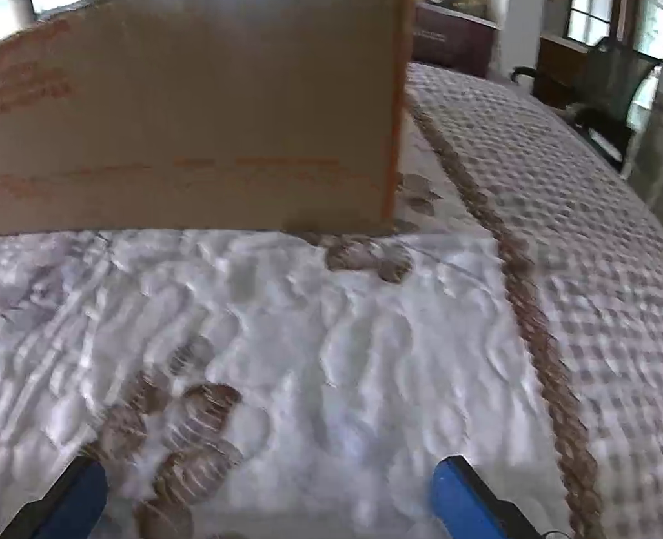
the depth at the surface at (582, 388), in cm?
It's 14 centimeters away.

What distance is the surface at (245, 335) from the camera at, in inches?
6 inches or so.

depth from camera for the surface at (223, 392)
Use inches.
Approximately 5 inches.

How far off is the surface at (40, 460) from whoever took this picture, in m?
The camera is 0.10 meters from the surface at (40, 460).

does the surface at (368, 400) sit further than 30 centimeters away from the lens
No.

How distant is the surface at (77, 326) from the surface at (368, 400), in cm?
Roughly 13 centimeters in a straight line.

